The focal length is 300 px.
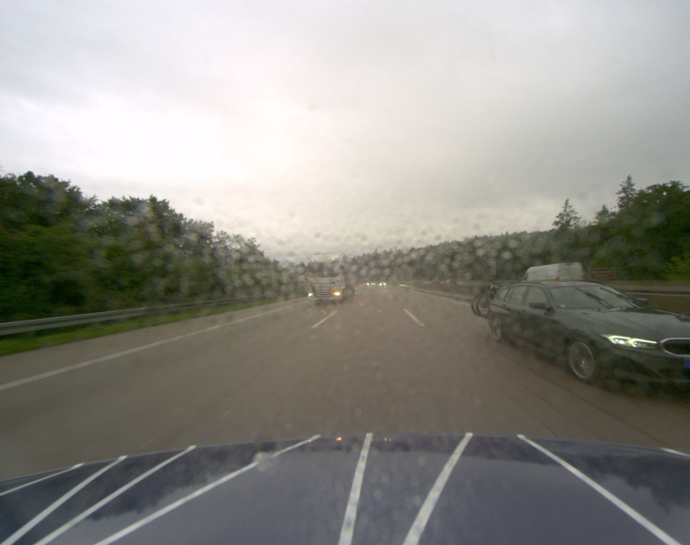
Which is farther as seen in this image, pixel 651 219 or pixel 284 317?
pixel 651 219

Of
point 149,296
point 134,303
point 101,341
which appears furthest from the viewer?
point 149,296

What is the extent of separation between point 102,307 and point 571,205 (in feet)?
318

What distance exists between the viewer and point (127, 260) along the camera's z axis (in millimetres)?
16835

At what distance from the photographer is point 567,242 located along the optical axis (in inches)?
2696

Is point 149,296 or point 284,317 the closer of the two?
point 284,317

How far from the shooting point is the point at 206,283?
2405cm

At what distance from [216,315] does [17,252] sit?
7.98 meters

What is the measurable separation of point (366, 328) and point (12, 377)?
27.4 ft

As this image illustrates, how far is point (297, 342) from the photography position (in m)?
8.48

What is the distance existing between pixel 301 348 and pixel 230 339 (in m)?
3.05

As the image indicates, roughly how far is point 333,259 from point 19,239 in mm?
15091

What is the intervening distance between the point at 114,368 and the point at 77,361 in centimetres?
159

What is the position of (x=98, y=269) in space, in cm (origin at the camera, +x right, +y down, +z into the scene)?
(-1161, -9, 1511)

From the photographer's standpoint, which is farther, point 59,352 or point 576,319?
point 59,352

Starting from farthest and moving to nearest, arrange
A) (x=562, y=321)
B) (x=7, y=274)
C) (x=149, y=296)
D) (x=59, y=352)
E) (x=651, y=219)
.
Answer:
(x=651, y=219) > (x=149, y=296) > (x=7, y=274) > (x=59, y=352) > (x=562, y=321)

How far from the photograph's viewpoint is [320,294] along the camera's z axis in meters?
21.7

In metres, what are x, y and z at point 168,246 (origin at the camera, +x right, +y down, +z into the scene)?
(-10.94, -1.56, 19.61)

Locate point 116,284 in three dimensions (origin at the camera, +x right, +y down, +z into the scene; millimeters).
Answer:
(-12037, 671, 16808)

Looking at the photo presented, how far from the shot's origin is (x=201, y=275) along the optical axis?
23954 millimetres

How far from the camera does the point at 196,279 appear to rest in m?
23.5

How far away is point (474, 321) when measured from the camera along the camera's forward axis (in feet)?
26.4

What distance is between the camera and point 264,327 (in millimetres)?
11817
